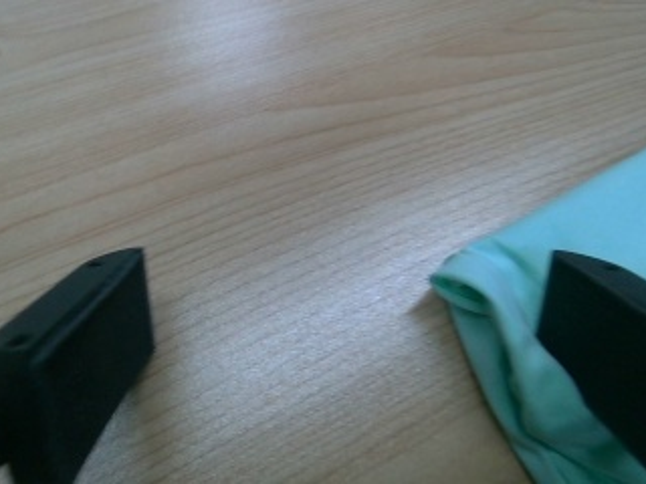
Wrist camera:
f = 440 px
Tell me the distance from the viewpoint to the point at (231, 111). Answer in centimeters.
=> 13.2 centimeters
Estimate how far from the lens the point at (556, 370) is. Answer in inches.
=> 3.3 inches
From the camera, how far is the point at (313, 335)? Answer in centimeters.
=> 10.0 centimeters
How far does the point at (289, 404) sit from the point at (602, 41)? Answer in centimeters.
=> 16.0 centimeters
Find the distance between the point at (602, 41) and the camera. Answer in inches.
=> 6.1 inches
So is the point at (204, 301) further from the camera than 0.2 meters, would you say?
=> No
